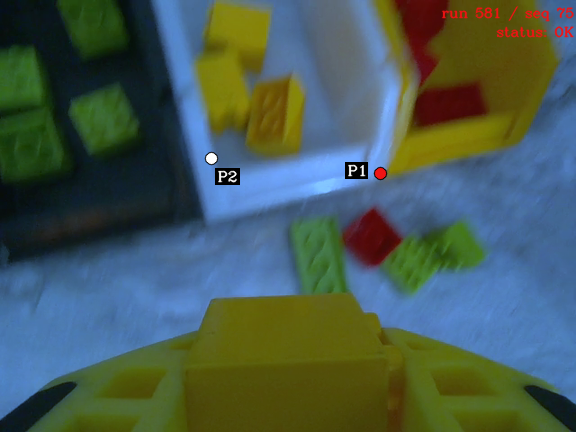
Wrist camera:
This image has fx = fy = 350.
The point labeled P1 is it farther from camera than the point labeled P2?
yes
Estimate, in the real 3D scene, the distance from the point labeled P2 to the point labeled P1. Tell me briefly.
Roughly 11.3 cm.
